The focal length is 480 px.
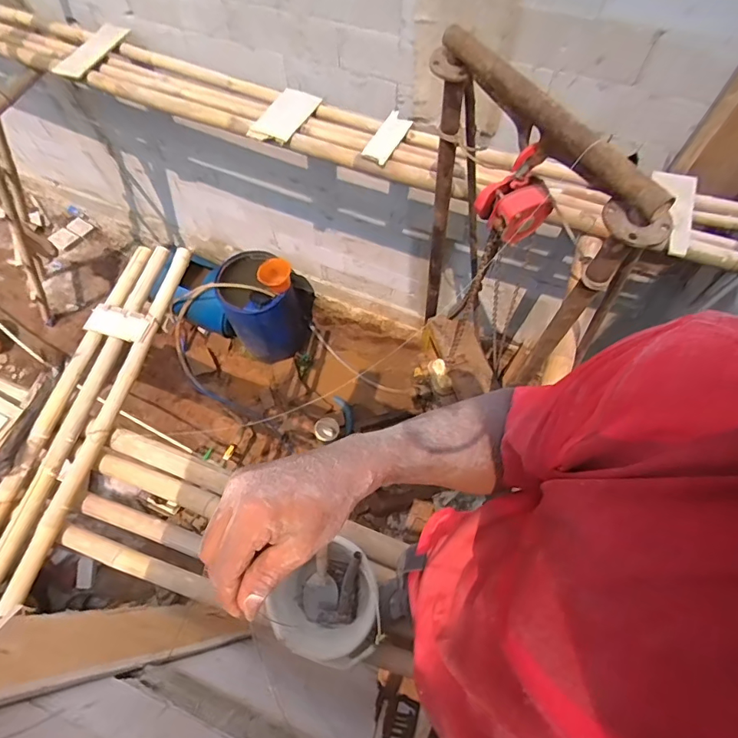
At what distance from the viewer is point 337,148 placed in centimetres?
225.6

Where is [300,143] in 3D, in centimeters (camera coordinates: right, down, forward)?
(-33.0, -108.3, 229.1)

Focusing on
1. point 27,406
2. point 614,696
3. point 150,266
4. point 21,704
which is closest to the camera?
point 614,696

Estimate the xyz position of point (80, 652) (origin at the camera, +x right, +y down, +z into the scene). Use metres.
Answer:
(-0.526, 0.516, 0.867)

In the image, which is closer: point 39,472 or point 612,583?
point 612,583

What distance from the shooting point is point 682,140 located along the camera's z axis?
2016 mm

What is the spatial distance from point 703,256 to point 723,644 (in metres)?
2.100

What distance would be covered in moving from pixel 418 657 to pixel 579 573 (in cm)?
30.4

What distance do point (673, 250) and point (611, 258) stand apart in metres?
0.791

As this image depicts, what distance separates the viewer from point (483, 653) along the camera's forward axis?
358mm

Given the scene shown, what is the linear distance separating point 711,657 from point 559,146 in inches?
48.95

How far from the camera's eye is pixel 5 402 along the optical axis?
1.637 m

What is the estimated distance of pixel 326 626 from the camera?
4.371 ft

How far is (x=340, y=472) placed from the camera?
327 mm

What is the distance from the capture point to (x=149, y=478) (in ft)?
5.184

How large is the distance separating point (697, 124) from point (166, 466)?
93.85 inches

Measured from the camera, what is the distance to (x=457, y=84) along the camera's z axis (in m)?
1.402

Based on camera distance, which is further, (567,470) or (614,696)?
(567,470)

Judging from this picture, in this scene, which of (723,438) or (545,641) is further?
(545,641)

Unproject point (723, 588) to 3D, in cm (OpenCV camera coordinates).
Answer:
(13.9, 8.6, 18.7)

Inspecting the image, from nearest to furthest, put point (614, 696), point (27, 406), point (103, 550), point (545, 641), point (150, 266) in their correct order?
point (614, 696), point (545, 641), point (103, 550), point (27, 406), point (150, 266)

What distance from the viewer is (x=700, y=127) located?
6.198ft

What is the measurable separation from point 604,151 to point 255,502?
43.38 inches
